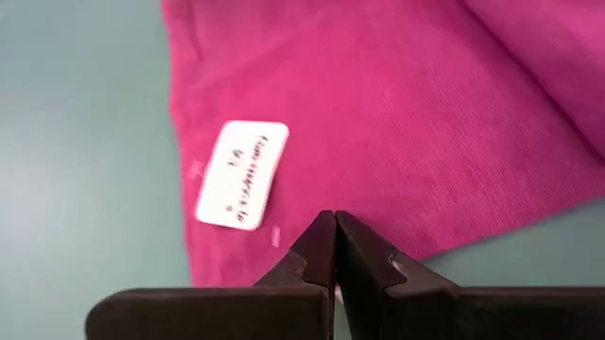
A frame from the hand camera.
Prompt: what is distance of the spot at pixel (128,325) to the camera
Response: 0.04 m

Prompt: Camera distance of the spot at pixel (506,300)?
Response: 0.04 m

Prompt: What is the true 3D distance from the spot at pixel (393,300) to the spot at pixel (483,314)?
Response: 0.02 m

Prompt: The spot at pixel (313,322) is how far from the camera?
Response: 0.04 m

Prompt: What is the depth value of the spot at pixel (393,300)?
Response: 0.05 m

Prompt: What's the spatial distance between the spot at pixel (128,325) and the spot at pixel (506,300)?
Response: 0.04 m

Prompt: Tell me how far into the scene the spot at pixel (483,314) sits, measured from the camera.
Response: 0.04 m

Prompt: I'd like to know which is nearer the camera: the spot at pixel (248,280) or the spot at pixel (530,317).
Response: the spot at pixel (530,317)

